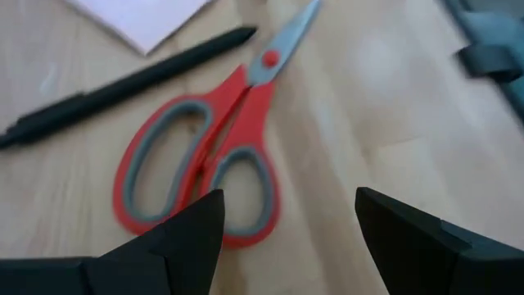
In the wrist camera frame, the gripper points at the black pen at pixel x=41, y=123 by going up.
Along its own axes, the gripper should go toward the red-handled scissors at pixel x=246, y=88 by 0.8 inches to the left and 1.5 inches up.
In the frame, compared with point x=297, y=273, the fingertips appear higher.
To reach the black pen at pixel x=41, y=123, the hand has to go left.
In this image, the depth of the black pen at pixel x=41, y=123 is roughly 4.6 inches.
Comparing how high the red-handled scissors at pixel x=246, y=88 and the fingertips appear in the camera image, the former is higher.
